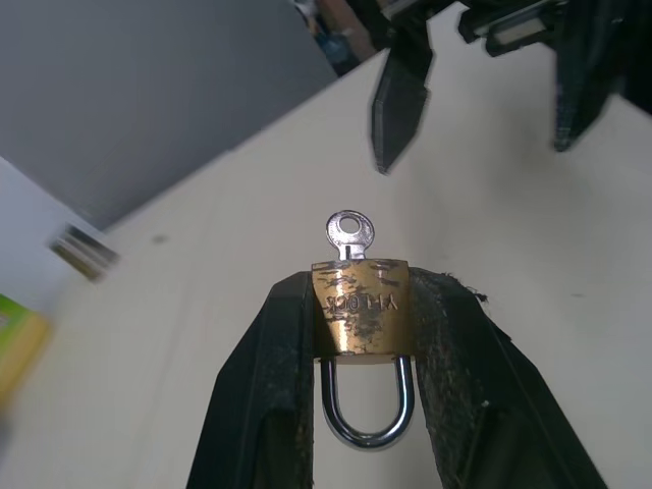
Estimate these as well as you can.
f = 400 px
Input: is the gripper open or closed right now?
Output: the near gripper is closed on a padlock.
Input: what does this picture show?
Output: it shows a scuffed brass padlock with a key in it, gripped between two dark fingers above a pale surface.
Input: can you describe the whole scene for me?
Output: a worn brass padlock is held upside down between two dark gripper fingers, with a key sticking out of the top and its shiny shackle hanging below. behind it is a pale, blurry surface with a grey area at the upper left and something green and yellow at the left edge. two more dark, pointed finger-like parts reach in from the upper right.
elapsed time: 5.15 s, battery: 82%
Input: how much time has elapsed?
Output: 5.15 s have elapsed.
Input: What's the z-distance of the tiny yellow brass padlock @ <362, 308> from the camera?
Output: 8.8 centimeters
